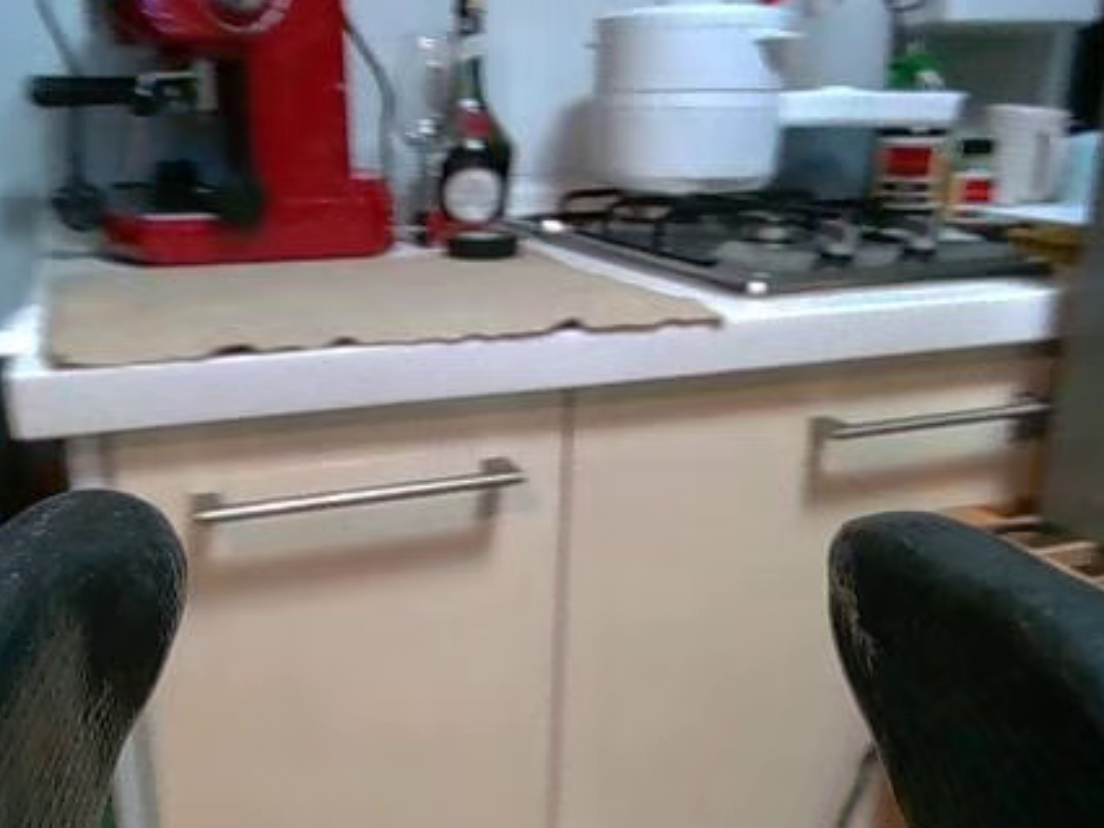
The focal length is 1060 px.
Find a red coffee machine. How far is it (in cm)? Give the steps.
Position in the image: (211, 86)
Endpoints: (32, 95), (343, 84)
Span in pixels = sqrt((343 - 32)**2 + (95 - 84)**2) = 311 px
True span ~ 28.7 cm
Depth = focal length * true span / span in pixels = 1060 * 28.7 / 311 = 97.8 cm
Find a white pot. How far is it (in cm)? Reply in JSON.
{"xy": [692, 86], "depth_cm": 99.8}
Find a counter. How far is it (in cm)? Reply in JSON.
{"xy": [354, 372], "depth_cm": 63.4}
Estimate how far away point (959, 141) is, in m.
1.102
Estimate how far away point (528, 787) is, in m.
0.787
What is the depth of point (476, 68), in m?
1.084
